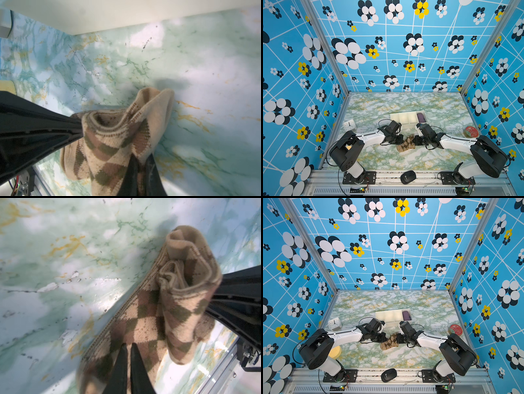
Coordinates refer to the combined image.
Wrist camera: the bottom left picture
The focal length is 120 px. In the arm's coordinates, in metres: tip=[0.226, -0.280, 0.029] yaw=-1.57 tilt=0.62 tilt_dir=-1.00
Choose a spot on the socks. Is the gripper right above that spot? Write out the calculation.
Socks: pixel (144, 321)
Spot straight below the gripper: (119, 340)
Offset right in the picture ≈ 0.027 m
Offset up in the picture ≈ 0.009 m
Picture right, in the arm's axes = (cos(yaw), sin(yaw)) = (cos(-1.57), sin(-1.57)) = (0.001, -1.000)
Picture up, in the arm's axes = (-sin(yaw), cos(yaw)) = (1.000, 0.001)
Move = offset right · picture right + offset up · picture up = 0.027 · (0.001, -1.000) + 0.009 · (1.000, 0.001) = (0.009, -0.027) m
Goal = tip + move = (0.226, -0.280) + (0.009, -0.027) = (0.235, -0.307) m
Length of the move = √(0.009² + (-0.027)²) = 0.028 m
Lined up (within 0.02 m)? 0.028 ≥ 0.02, so no
